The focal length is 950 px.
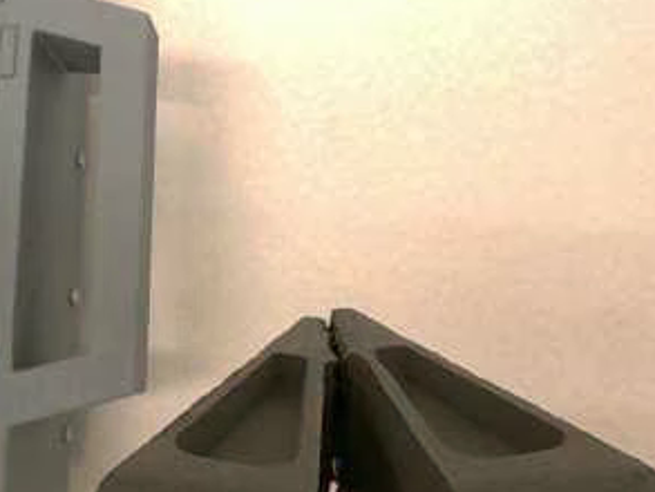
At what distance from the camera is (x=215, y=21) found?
1.241 feet

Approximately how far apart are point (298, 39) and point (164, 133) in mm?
66

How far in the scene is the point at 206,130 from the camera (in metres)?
0.373

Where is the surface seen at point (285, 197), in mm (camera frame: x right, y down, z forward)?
(-17, -19, 369)

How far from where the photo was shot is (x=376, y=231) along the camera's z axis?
0.369 metres

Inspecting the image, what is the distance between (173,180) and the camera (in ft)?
1.213

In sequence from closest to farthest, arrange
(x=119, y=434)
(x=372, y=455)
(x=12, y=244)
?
(x=372, y=455), (x=12, y=244), (x=119, y=434)

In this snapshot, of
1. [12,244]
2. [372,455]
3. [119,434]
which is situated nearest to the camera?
[372,455]

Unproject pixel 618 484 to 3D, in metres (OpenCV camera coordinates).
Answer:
(0.025, 0.021, 0.087)

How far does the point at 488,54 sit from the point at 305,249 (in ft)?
0.350

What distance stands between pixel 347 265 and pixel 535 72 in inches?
4.21

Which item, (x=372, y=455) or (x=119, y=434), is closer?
(x=372, y=455)

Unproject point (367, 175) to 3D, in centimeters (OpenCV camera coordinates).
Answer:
(1.5, -2.8, 37.1)

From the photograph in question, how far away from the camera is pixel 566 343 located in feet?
1.195

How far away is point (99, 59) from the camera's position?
29.8 cm

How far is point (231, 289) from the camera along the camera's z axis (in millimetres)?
365

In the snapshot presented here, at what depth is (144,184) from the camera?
0.285 metres

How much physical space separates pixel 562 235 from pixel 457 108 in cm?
6.3

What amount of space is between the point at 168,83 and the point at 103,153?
0.099 meters

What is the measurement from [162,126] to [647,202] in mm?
190

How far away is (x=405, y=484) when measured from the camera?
0.325ft

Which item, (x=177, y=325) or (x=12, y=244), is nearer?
(x=12, y=244)
